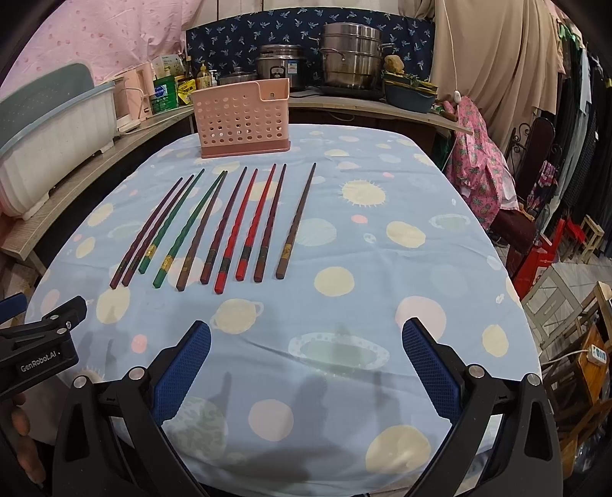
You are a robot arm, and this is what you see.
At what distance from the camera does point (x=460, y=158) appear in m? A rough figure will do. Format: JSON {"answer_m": 0.81}
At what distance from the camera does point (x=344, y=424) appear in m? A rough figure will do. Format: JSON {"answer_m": 0.13}
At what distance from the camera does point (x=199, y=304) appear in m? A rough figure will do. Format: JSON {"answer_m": 0.19}
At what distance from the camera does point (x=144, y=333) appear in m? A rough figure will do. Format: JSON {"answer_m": 0.17}
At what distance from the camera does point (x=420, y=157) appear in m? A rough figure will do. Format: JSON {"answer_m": 0.43}
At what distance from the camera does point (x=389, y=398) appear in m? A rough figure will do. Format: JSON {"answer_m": 0.14}
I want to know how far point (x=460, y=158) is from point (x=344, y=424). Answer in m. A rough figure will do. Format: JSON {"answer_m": 1.07}
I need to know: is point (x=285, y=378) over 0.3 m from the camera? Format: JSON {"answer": false}
